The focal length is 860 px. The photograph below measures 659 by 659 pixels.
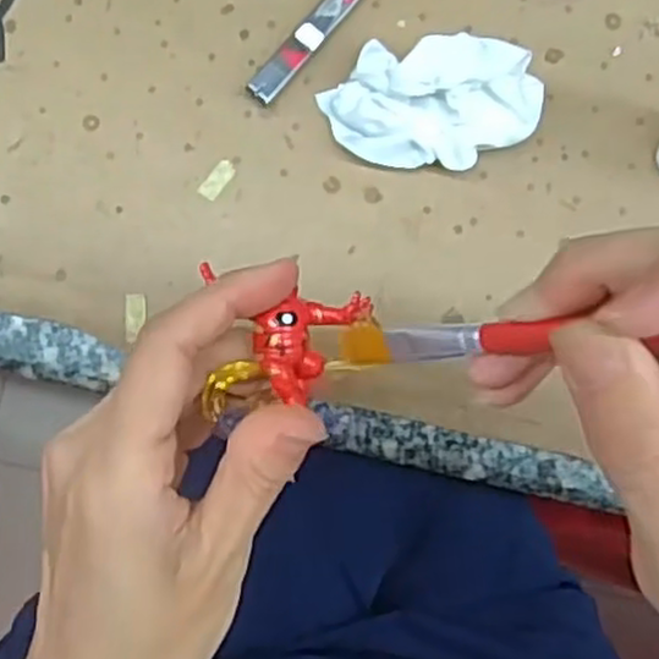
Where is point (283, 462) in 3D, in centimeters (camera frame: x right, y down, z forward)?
(-1.3, 3.5, 23.1)

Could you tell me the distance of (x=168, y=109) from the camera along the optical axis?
1.129 ft

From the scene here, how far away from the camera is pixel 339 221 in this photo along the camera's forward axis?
350 millimetres

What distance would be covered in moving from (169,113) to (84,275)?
2.92 inches

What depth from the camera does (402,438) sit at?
35.7 cm

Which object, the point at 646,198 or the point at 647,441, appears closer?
the point at 647,441

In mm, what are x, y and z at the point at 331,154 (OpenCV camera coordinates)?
(1, -72, 351)

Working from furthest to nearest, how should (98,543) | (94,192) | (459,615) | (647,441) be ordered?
(459,615) > (94,192) > (98,543) > (647,441)

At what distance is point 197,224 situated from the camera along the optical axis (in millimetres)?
344

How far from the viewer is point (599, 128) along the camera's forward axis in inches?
14.40

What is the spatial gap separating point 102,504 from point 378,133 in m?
0.189

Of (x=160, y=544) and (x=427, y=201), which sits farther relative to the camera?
(x=427, y=201)

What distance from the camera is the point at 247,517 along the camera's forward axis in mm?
235

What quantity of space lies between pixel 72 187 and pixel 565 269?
0.710ft

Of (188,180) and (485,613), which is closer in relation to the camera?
(188,180)

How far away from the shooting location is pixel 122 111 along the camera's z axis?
34.1 cm

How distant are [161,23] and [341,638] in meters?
0.308

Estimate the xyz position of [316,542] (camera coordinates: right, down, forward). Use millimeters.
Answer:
(-7, 109, 449)

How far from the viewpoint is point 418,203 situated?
35.4cm

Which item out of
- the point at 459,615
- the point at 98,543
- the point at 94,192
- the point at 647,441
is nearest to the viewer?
the point at 647,441

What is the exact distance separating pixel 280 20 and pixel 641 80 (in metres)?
0.155

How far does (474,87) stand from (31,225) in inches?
7.14

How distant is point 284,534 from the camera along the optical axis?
1.460 feet
